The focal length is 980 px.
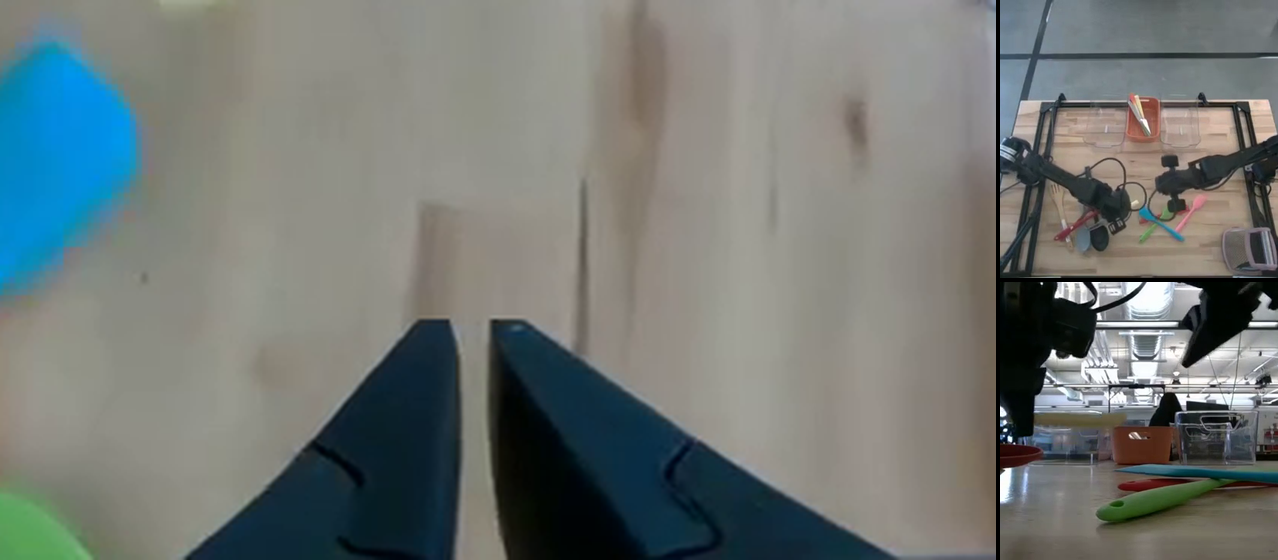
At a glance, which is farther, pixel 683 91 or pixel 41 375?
pixel 683 91

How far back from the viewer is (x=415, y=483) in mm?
70

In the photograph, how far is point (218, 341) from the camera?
234 millimetres

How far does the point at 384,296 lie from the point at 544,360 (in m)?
0.16

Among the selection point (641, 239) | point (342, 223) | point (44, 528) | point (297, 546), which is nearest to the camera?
point (297, 546)

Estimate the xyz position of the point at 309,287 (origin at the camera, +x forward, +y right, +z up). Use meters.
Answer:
(0.243, -0.047, -0.002)

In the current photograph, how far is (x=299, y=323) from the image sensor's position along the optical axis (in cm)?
24.1

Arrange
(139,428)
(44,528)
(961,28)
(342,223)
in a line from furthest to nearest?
(961,28), (342,223), (139,428), (44,528)

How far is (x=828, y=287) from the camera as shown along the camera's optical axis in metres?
0.29

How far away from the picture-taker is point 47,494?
21.7cm

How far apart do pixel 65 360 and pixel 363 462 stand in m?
0.17

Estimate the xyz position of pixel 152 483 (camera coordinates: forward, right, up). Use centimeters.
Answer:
(22.5, -8.0, -4.7)

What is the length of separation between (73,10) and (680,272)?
173 millimetres

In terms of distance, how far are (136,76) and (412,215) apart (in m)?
0.08

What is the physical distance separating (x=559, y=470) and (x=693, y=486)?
1.2 centimetres

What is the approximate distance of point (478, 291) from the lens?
0.26 meters

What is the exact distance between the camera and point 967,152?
12.13 inches

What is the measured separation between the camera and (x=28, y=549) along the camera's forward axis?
20.4 centimetres

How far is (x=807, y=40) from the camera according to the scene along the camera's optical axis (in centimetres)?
29.8

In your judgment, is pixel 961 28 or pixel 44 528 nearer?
pixel 44 528

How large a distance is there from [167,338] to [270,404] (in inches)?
1.15

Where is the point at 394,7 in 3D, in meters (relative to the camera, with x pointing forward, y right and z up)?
(0.262, -0.028, 0.074)

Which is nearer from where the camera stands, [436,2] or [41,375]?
[41,375]
